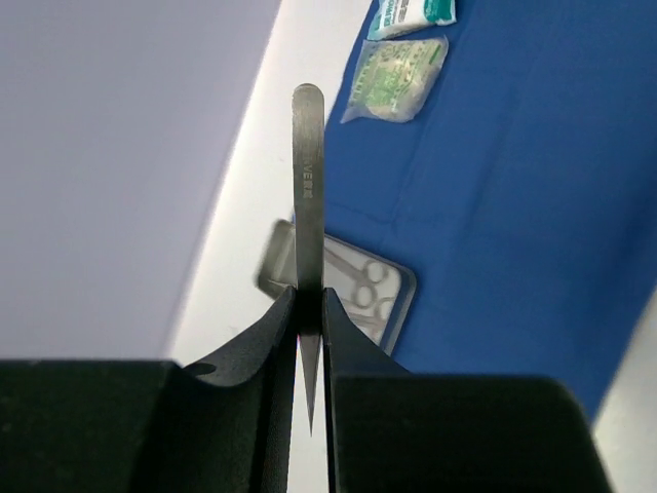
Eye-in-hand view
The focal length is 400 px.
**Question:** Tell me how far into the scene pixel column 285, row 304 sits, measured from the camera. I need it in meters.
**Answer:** Somewhere near 0.123 m.

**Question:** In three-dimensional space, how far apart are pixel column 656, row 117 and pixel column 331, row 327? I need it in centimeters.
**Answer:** Best guess: 27.8 cm.

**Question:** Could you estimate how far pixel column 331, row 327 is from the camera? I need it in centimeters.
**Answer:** The camera is 10.4 cm from pixel column 331, row 327.

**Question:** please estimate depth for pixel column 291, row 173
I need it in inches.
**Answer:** Its depth is about 20.6 in.

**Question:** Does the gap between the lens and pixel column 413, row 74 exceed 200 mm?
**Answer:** yes

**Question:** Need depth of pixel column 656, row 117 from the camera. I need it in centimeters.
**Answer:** Depth: 25.4 cm.

